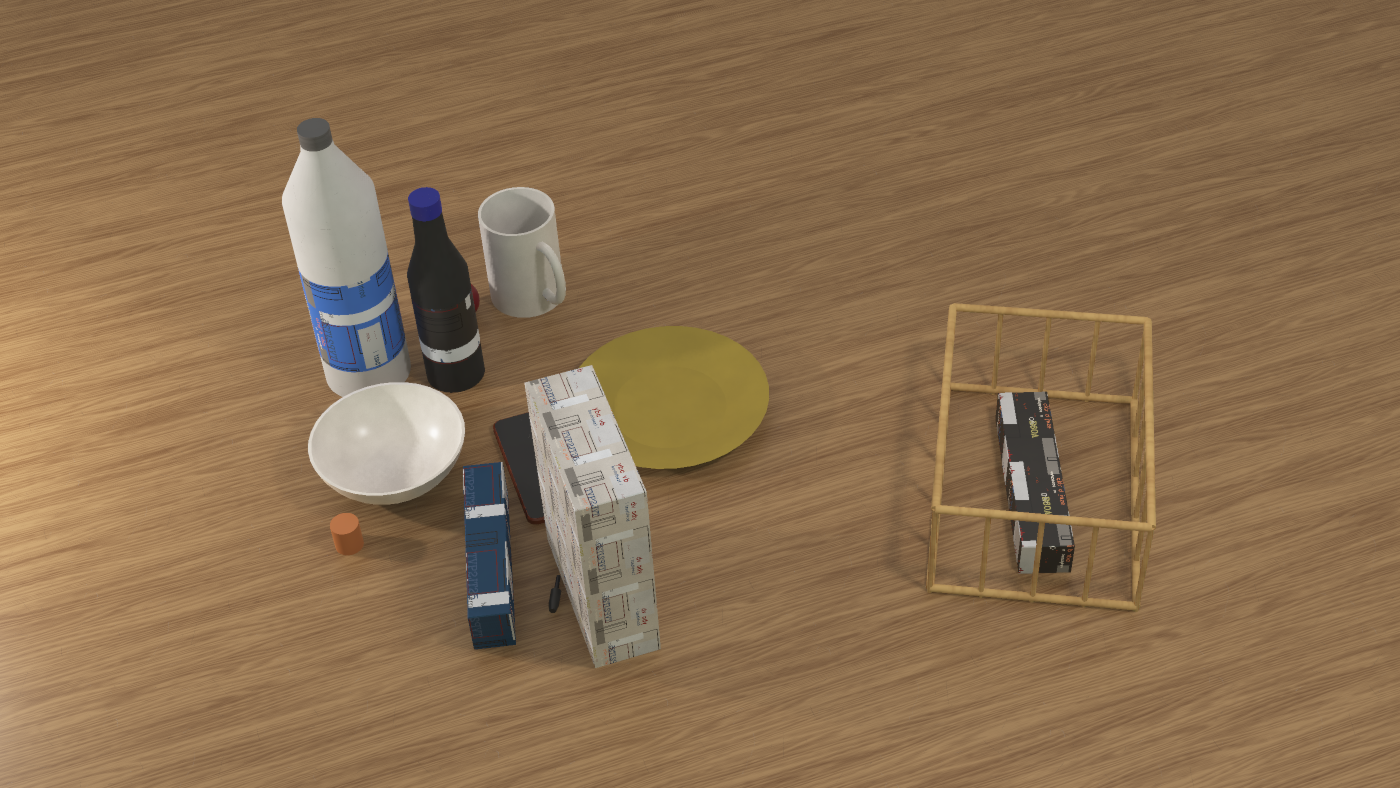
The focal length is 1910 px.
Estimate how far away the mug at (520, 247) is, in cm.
199.9
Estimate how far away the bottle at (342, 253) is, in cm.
182.5
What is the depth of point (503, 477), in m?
1.79
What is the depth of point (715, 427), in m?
1.89
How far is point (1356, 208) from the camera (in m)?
2.09
